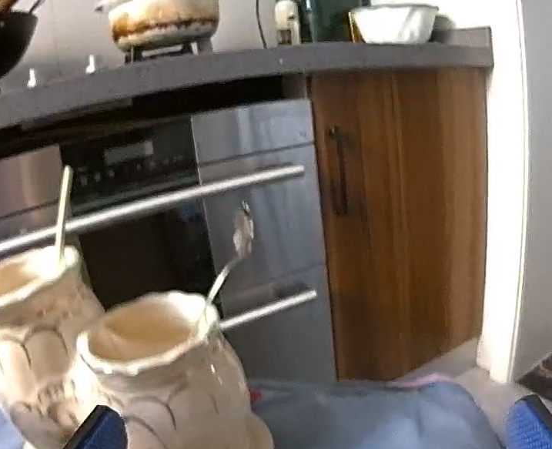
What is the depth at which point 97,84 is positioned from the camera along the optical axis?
1.863ft

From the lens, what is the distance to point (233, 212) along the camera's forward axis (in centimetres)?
72.5

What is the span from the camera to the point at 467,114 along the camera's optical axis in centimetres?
91.3

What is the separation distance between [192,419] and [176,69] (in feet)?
1.657

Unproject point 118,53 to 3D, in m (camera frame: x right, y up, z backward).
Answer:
(-0.400, 0.437, -1.102)

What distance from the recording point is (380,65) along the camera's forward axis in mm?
763

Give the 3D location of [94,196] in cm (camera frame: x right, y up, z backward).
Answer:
(-25.2, 4.2, -62.5)

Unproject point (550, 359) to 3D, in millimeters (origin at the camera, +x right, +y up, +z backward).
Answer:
(732, -349, -1079)

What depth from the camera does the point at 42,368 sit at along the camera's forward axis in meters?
0.234

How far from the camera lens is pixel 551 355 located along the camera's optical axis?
109.3 cm

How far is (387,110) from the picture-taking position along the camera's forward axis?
0.817 meters

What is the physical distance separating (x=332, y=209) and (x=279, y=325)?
218 mm

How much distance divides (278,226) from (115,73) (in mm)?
349

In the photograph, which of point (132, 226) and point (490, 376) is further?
point (490, 376)

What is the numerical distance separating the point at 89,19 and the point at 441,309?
1.102 m

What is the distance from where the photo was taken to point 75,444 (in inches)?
3.41

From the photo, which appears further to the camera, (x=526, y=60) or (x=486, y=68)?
(x=486, y=68)

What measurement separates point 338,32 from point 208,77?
62.2 cm

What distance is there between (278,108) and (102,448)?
2.198ft

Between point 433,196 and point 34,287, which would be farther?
point 433,196

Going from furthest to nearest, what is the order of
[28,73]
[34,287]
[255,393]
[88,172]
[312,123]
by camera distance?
[28,73]
[312,123]
[88,172]
[255,393]
[34,287]

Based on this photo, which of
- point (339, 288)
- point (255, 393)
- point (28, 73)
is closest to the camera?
point (255, 393)

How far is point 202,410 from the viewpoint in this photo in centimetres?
22.7
